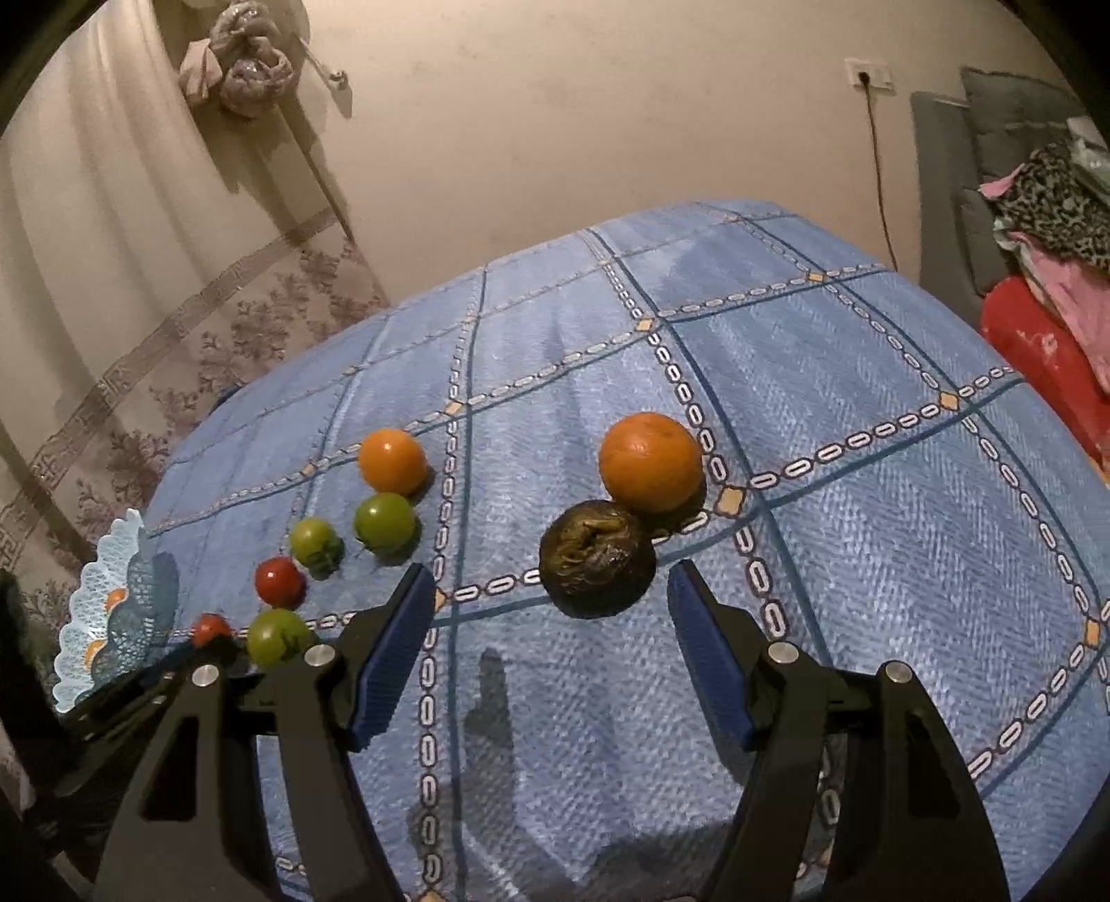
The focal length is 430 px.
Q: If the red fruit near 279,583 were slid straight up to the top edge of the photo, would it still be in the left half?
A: yes
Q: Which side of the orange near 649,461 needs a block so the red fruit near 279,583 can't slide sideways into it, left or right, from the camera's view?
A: left
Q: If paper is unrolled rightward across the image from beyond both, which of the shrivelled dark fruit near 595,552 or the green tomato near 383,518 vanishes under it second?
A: the shrivelled dark fruit
